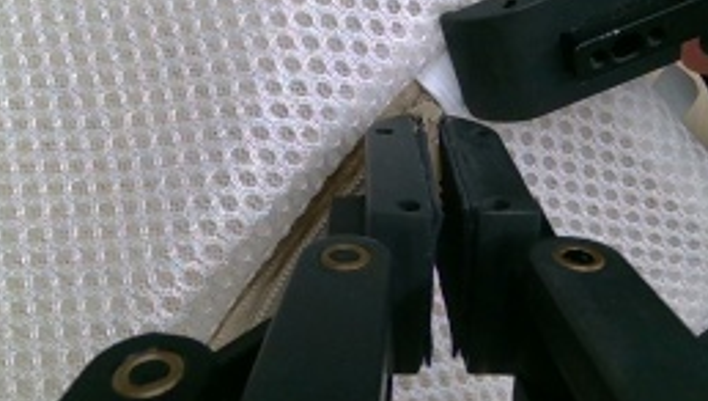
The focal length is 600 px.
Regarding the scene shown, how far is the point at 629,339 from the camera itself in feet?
0.19

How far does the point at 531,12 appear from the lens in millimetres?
102

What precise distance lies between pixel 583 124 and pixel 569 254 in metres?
0.07

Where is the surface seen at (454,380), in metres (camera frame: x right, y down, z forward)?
(0.021, 0.037, 0.122)

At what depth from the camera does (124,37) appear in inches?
5.03

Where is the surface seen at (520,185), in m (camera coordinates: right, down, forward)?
(0.023, -0.002, 0.081)

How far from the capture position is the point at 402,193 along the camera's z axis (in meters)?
0.08

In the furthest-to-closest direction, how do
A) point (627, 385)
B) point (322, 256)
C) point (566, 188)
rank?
point (566, 188) → point (322, 256) → point (627, 385)

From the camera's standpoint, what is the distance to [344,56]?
0.12 metres

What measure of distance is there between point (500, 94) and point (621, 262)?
0.156 ft

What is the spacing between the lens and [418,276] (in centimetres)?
8.0

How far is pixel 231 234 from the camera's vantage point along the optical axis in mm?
121

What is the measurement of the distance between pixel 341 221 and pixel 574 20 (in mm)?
56

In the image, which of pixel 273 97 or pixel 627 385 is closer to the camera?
pixel 627 385

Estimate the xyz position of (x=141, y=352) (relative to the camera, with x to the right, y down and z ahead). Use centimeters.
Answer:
(-2.2, 1.6, 6.4)

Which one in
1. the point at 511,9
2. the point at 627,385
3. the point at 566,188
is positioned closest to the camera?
the point at 627,385

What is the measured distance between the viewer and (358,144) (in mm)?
119

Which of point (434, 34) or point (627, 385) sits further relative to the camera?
point (434, 34)

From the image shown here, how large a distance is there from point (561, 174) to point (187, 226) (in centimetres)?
8.3

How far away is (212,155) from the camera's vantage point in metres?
0.12

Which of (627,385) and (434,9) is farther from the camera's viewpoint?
(434,9)

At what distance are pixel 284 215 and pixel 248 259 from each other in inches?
0.45
